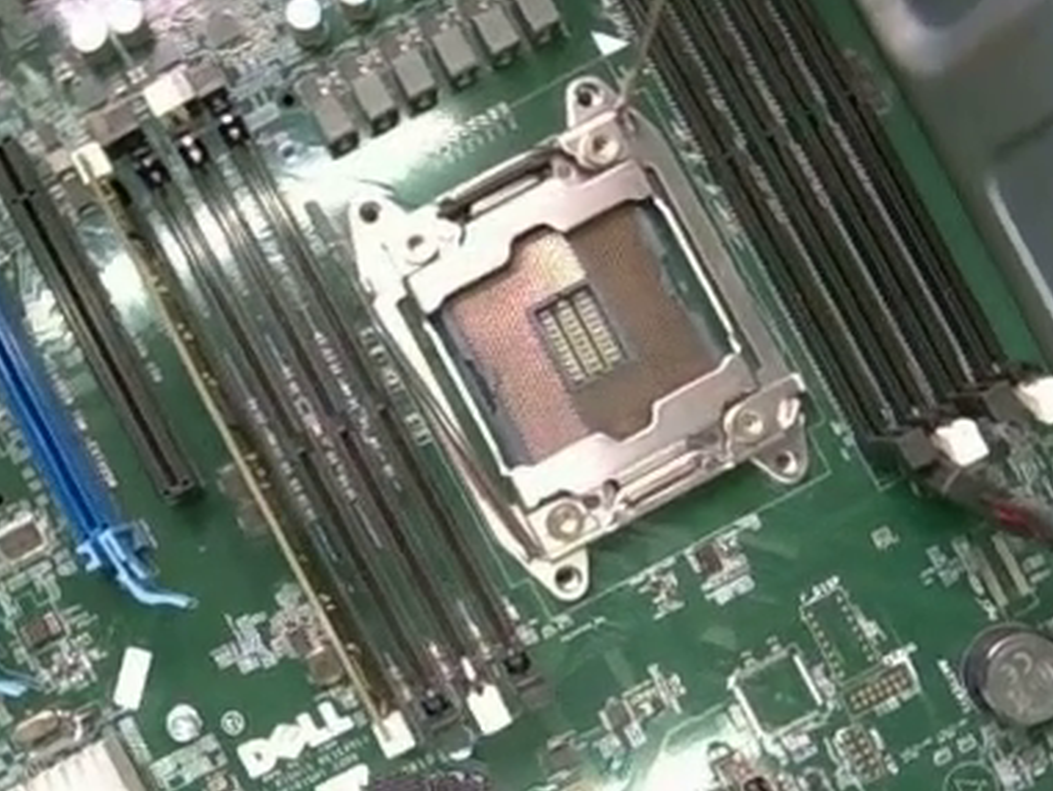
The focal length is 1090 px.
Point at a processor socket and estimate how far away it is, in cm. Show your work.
Pixel: (565, 305)
Opposite edges: (489, 172), (666, 498)
Span in pixels = sqrt((666 - 489)**2 + (498 - 172)**2) = 371 px
Actual span ~ 8.2 cm
Depth = focal length * actual span / span in pixels = 1090 * 8.2 / 371 = 24.1 cm
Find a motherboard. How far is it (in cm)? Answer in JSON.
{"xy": [255, 369], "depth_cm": 24.6}
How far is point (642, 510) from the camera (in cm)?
24.2
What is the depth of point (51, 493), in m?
0.251
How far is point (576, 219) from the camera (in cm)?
24.2
